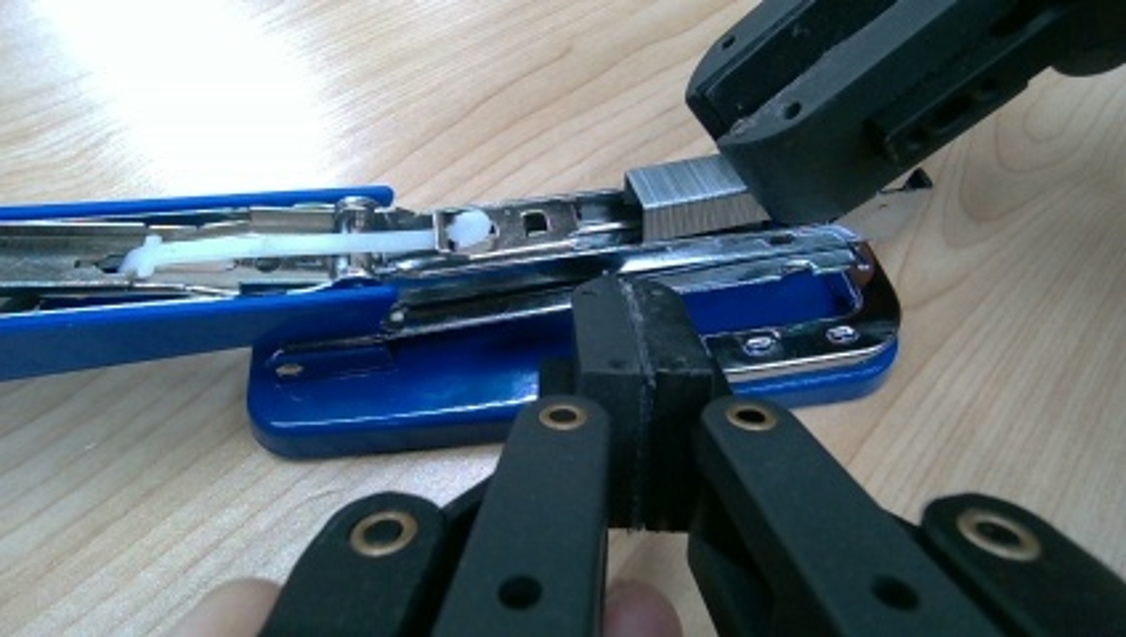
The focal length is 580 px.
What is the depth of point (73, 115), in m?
0.158
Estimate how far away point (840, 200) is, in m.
0.097
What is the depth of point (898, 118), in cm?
8.5
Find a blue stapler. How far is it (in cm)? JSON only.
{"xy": [330, 258], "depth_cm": 9.7}
